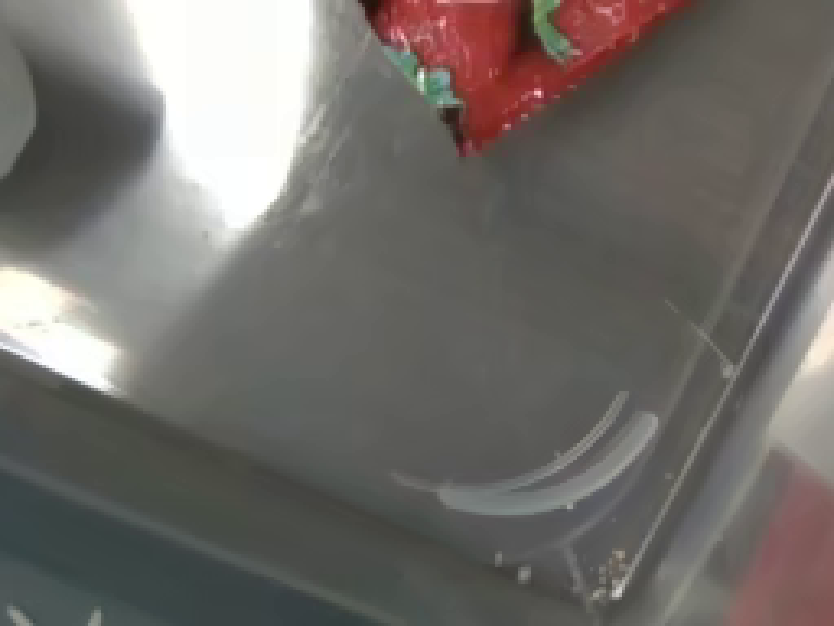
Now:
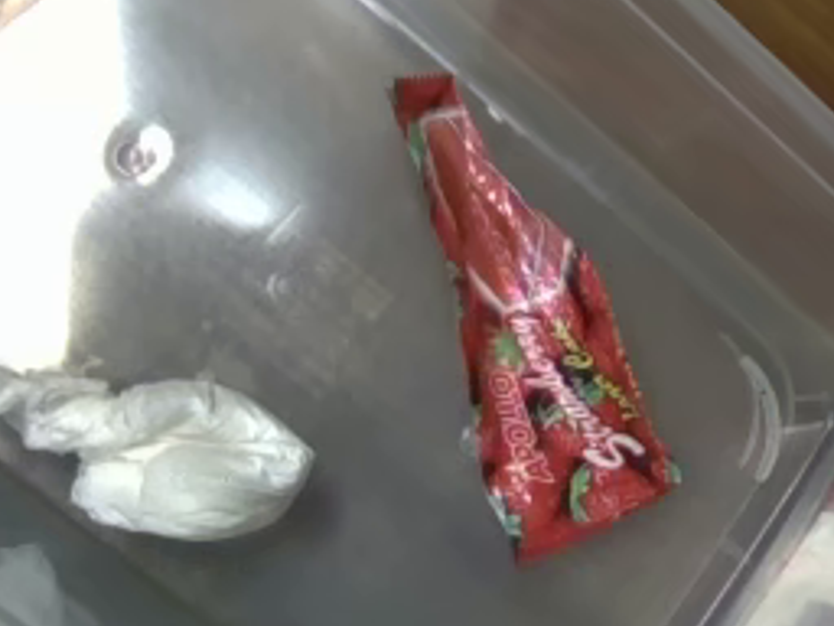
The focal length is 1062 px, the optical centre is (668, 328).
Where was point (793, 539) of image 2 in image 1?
out of view
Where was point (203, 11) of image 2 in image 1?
out of view
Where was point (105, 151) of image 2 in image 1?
out of view
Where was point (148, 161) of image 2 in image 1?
out of view
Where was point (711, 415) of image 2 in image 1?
out of view
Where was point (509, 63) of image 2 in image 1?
out of view
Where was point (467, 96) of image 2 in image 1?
out of view
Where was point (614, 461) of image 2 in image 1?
out of view
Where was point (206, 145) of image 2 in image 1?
out of view
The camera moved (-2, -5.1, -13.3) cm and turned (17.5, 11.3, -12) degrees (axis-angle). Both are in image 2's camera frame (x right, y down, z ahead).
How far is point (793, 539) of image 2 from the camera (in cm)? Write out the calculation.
Same point in image 1: out of view, so can't triangulate
Depth by eye ≈ 31.5 cm
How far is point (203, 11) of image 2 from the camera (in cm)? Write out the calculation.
Same point in image 1: out of view, so can't triangulate
Depth by eye ≈ 29.8 cm
